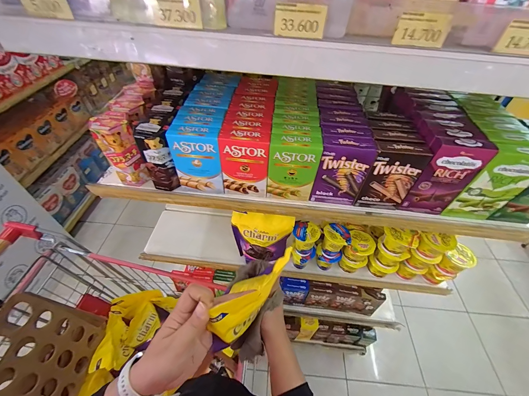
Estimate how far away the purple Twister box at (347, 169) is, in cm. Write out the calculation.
Endpoints: (352, 136), (337, 204)
Real size ≈ 12.9 cm
Size in the image = √((352 - 337)² + (204 - 136)²) = 70 px
Focal length ≈ 240 px
Depth = focal length × real size / size in the image = 240 × 12.9 / 70 = 44.2 cm
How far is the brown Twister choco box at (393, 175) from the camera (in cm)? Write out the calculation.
Endpoints: (406, 142), (383, 208)
Real size ≈ 12.8 cm
Size in the image = √((406 - 383)² + (208 - 142)²) = 70 px
Depth = focal length × real size / size in the image = 240 × 12.8 / 70 = 43.9 cm
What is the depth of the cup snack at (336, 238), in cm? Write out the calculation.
Endpoints: (333, 223), (333, 254)
Real size ≈ 8.1 cm
Size in the image = 254 - 223 = 31 px
Depth = focal length × real size / size in the image = 240 × 8.1 / 31 = 62.7 cm
